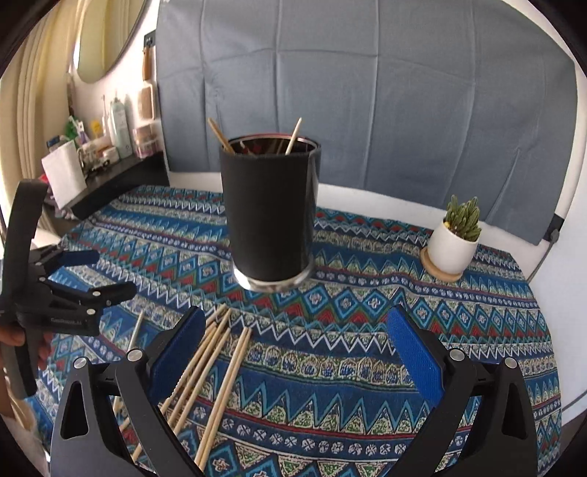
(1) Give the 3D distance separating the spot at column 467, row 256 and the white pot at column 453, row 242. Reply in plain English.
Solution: I'd say 3.5cm.
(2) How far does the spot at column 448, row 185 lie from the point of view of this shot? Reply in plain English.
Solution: It's about 40.1cm away.
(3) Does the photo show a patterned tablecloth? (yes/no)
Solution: Yes.
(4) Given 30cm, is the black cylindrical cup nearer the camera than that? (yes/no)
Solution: Yes.
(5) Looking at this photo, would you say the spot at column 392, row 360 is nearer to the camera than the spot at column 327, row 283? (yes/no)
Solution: Yes.
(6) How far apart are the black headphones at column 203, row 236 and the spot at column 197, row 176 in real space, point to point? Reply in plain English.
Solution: I'd need a view that shows the black headphones, and this one doesn't.
